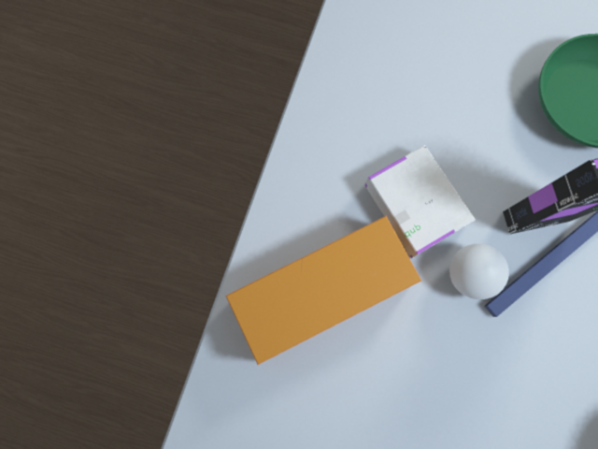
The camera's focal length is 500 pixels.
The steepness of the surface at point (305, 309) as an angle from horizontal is 0 degrees.
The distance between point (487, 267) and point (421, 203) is 0.06 m.
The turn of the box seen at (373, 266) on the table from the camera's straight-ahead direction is 66 degrees.
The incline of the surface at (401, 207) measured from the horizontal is 0 degrees.
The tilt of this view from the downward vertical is 12 degrees.
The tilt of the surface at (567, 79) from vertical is 90 degrees.
